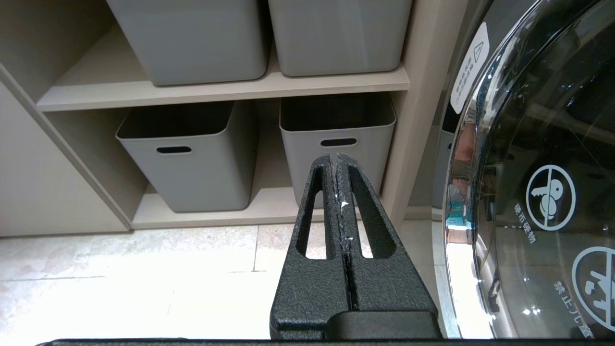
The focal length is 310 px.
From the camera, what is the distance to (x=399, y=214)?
0.792 m

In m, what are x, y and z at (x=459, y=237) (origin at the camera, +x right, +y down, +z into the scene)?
(0.180, 0.076, 0.362)

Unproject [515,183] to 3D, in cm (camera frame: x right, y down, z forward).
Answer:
(19.2, 1.0, 28.2)

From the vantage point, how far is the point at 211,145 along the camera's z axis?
0.683 meters

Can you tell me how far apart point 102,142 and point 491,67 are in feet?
2.697

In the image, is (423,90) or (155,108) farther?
(155,108)

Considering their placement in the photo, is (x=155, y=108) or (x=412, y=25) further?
(x=155, y=108)

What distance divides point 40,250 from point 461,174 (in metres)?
1.095

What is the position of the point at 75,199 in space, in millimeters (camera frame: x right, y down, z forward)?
(-571, 66, 763)

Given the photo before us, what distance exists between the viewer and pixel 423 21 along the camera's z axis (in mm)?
489

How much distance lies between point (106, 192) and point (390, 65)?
0.726 metres

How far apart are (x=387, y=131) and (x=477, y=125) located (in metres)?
0.350

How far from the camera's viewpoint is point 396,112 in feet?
2.190

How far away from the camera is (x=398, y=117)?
65.4cm

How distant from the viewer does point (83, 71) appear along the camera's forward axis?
0.665 metres

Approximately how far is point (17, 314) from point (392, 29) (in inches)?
42.19

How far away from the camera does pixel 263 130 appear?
3.581ft

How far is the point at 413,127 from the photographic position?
0.582 meters

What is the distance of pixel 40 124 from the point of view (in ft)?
1.967

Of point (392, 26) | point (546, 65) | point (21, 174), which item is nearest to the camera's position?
point (546, 65)

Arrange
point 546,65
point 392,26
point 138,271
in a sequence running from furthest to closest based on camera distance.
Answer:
point 138,271, point 392,26, point 546,65

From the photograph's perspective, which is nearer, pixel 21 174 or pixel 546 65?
pixel 546 65

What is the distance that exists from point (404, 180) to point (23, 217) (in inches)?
38.69
